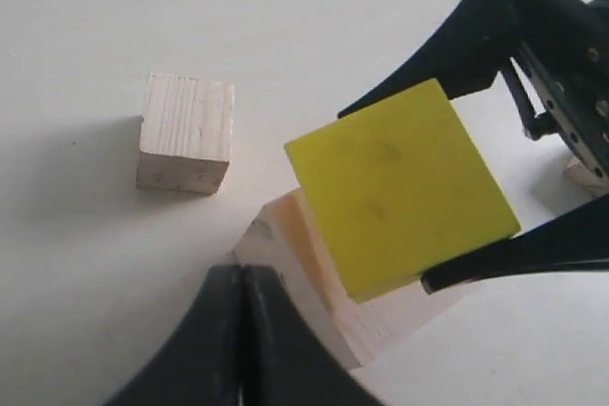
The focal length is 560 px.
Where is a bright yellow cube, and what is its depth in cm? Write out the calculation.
Location: (405, 197)
Opposite edges: (319, 226), (478, 153)
Size in pixels = sqrt((478 - 319)**2 + (226 - 153)**2) = 175 px
Real size ~ 5.6 cm
Depth = focal length * real size / size in pixels = 560 * 5.6 / 175 = 17.9 cm
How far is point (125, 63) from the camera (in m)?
0.37
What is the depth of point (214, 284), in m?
0.10
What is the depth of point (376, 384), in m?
0.31
